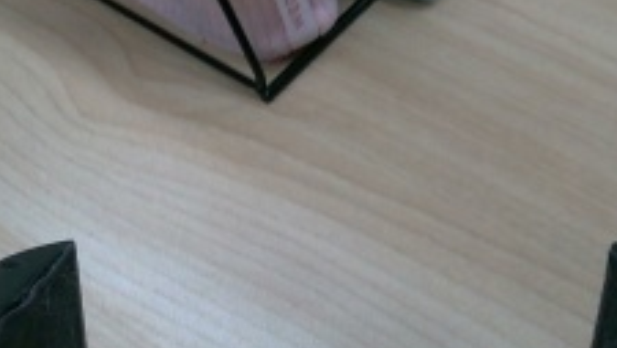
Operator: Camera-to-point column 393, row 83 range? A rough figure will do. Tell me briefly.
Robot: Somewhere near 8 in.
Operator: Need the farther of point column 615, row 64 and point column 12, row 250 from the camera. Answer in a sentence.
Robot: Point column 615, row 64 lies farther out.
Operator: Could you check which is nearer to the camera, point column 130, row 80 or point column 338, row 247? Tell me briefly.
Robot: Going with point column 338, row 247.
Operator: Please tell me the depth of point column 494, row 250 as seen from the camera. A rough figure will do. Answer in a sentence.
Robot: It's roughly 7 in from the lens.
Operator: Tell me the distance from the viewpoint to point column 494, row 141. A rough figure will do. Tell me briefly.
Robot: Depth: 8 in.
